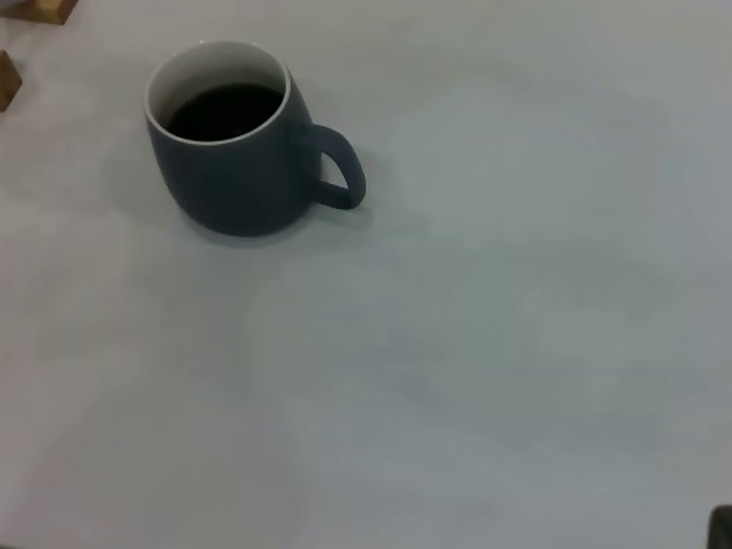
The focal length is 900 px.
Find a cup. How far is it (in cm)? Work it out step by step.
Position in the image: (243, 166)
Edges: (222, 41), (279, 230)
Apparent size = √((279 − 222)² + (230 − 41)²) = 197 px
True size ≈ 11.6 cm
Depth = focal length × true size / apparent size = 900 × 11.6 / 197 = 53.0 cm
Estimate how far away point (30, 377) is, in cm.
51.7
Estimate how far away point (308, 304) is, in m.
0.545
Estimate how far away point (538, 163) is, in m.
0.603
